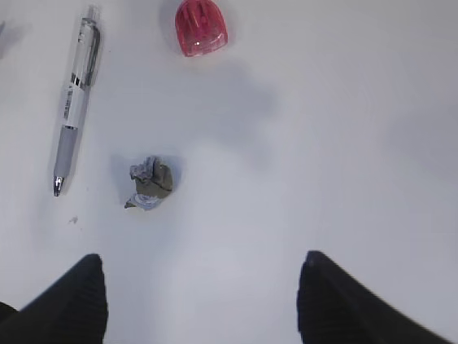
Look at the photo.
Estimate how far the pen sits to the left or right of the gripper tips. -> left: 9.2 centimetres
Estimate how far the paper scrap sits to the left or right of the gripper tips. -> left: 3.3 centimetres
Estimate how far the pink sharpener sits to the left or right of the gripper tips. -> right: 0.6 centimetres
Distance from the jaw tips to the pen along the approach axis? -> 21.0 centimetres
